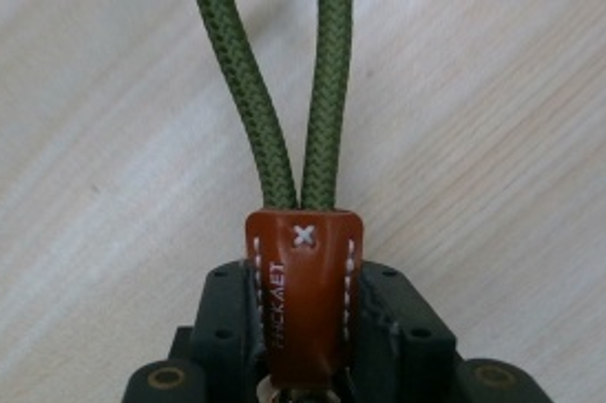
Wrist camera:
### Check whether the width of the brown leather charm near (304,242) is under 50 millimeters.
yes

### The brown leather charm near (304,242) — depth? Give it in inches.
3.6

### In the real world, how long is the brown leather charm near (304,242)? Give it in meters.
0.036

